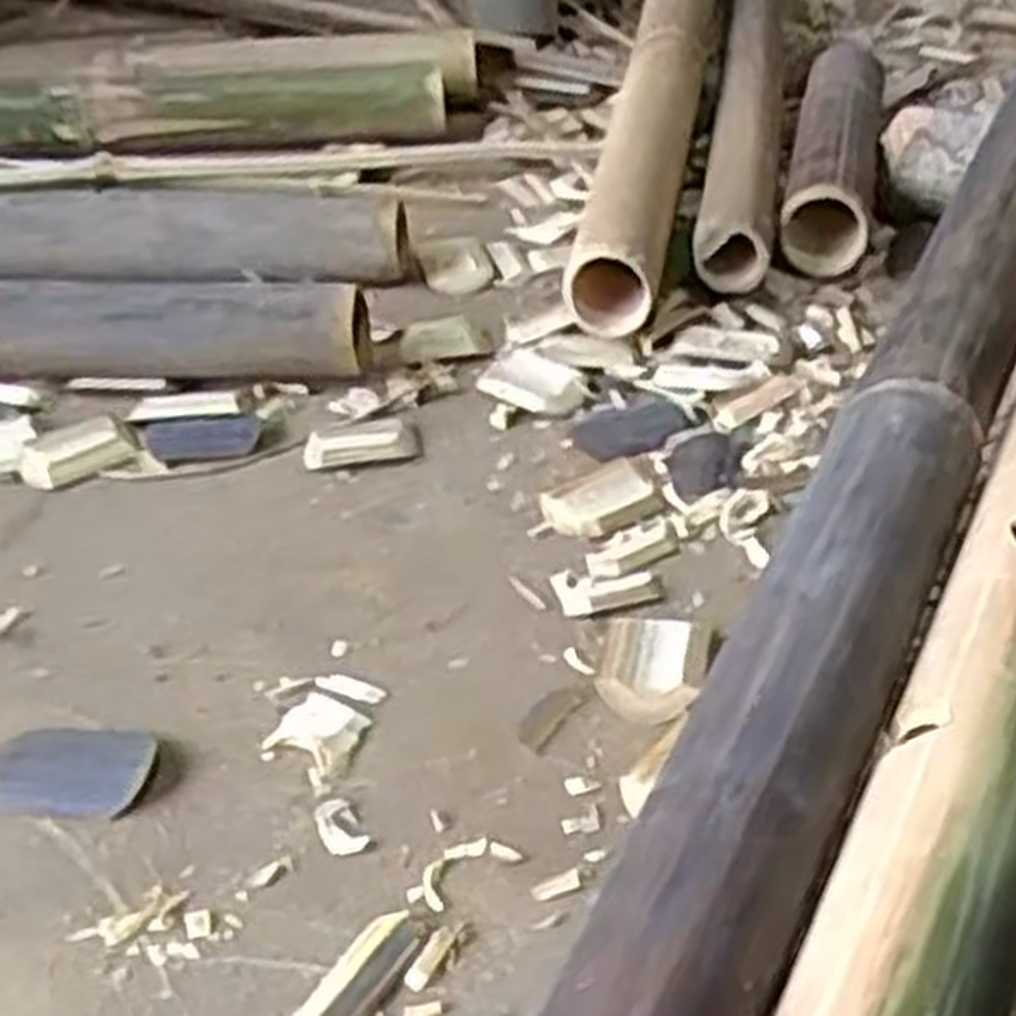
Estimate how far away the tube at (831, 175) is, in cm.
89.5
